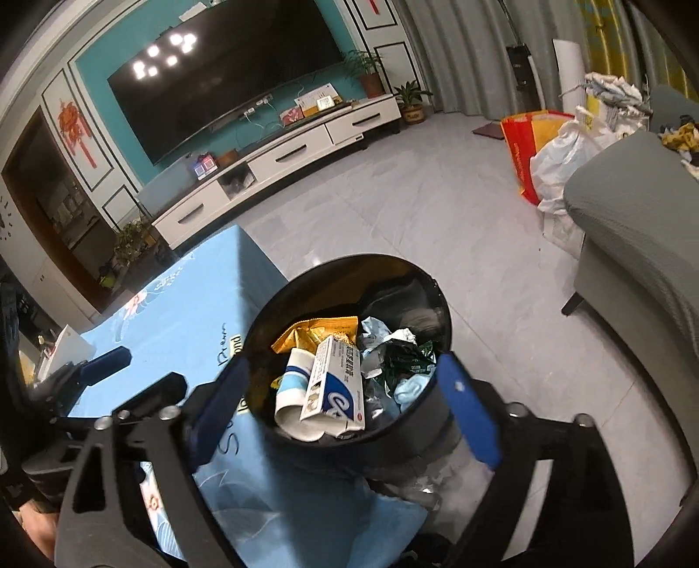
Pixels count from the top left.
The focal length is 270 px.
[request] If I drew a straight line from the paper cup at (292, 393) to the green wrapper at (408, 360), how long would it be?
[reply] 0.118 m
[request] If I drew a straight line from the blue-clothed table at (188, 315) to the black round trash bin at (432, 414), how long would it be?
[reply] 0.389 m
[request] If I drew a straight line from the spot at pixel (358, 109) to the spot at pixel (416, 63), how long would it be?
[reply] 0.899 m
